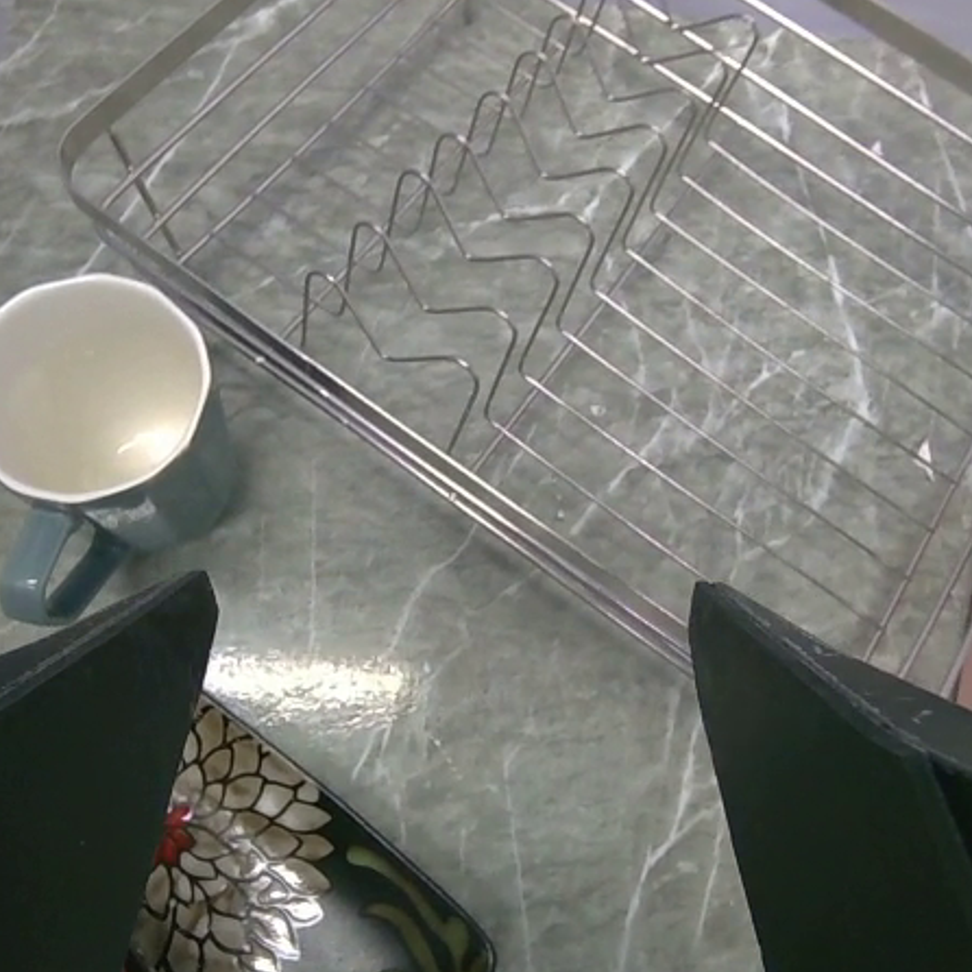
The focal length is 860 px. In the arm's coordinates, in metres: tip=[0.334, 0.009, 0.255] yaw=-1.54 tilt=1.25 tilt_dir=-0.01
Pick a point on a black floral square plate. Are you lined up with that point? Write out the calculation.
Black floral square plate: at (280, 905)
Where the gripper would land if it went straight down: (397, 734)
Gap right in the image: about -0.044 m
Gap up in the image: about -0.068 m
Image right, in the arm's axes = (cos(yaw), sin(yaw)) = (cos(-1.54), sin(-1.54)) = (0.031, -1.000)
Image up, in the arm's axes = (-sin(yaw), cos(yaw)) = (1.000, 0.031)
Move = gap right * image right + gap up * image up = -0.044 * (0.031, -1.000) + (-0.068) * (1.000, 0.031) = (-0.069, 0.042) m
New position = tip + move = (0.334, 0.009) + (-0.069, 0.042) = (0.265, 0.051) m
Length of the move = sqrt((-0.069)^2 + 0.042^2) = 0.081 m
Lined up (within 0.02 m)? 0.081 >= 0.02, so no
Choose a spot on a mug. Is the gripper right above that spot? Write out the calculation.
Mug: at (86, 397)
Where the gripper would land if it went straight down: (397, 734)
Gap right in the image: about -0.131 m
Gap up in the image: about 0.119 m
Image right, in the arm's axes = (cos(yaw), sin(yaw)) = (cos(-1.54), sin(-1.54)) = (0.031, -1.000)
Image up, in the arm's axes = (-sin(yaw), cos(yaw)) = (1.000, 0.031)
Move = gap right * image right + gap up * image up = -0.131 * (0.031, -1.000) + 0.119 * (1.000, 0.031) = (0.115, 0.135) m
New position = tip + move = (0.334, 0.009) + (0.115, 0.135) = (0.449, 0.144) m
Length of the move = sqrt(0.115^2 + 0.135^2) = 0.177 m
Lined up (within 0.02 m)? 0.177 >= 0.02, so no
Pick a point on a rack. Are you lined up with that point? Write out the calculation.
Rack: at (707, 293)
Where the gripper would land if it went straight down: (397, 734)
Gap right in the image: about 0.156 m
Gap up in the image: about 0.235 m
Image right, in the arm's axes = (cos(yaw), sin(yaw)) = (cos(-1.54), sin(-1.54)) = (0.031, -1.000)
Image up, in the arm's axes = (-sin(yaw), cos(yaw)) = (1.000, 0.031)
Move = gap right * image right + gap up * image up = 0.156 * (0.031, -1.000) + 0.235 * (1.000, 0.031) = (0.240, -0.149) m
New position = tip + move = (0.334, 0.009) + (0.240, -0.149) = (0.574, -0.140) m
Length of the move = sqrt(0.240^2 + (-0.149)^2) = 0.282 m
Lined up (within 0.02 m)? 0.282 >= 0.02, so no
